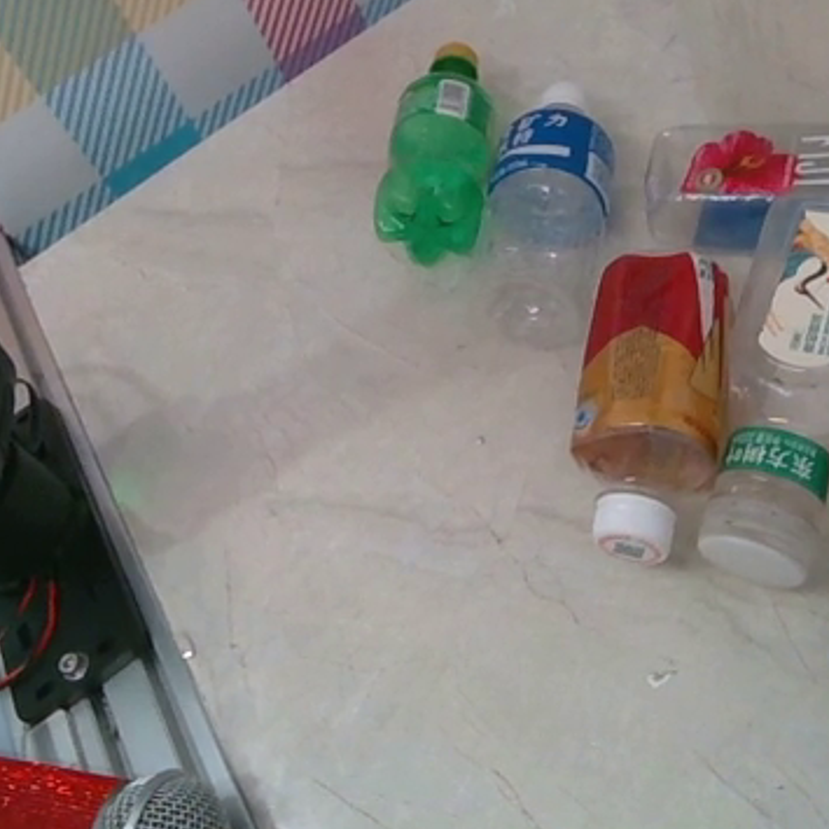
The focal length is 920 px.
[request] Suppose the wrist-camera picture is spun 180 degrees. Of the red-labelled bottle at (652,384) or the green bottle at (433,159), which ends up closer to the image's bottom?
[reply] the green bottle
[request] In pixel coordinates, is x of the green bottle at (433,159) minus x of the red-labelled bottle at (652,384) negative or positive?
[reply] negative
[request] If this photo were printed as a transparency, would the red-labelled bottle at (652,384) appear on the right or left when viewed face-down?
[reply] left
